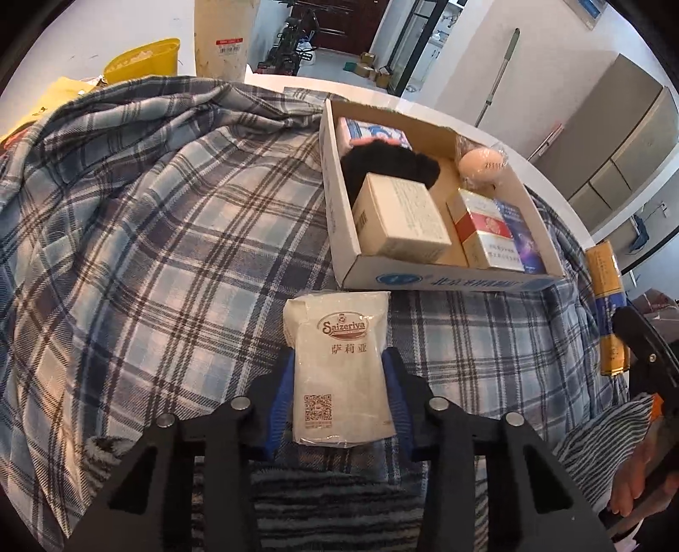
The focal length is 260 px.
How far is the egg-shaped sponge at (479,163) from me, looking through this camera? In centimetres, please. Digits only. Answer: 23.4
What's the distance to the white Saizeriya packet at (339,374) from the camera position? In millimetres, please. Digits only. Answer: 117
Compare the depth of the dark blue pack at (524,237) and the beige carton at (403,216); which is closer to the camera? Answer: beige carton
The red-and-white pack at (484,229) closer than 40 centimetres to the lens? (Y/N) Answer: Y.
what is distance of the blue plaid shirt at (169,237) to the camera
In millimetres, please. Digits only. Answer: 152
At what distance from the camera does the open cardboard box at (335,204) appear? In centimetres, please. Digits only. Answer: 16.0
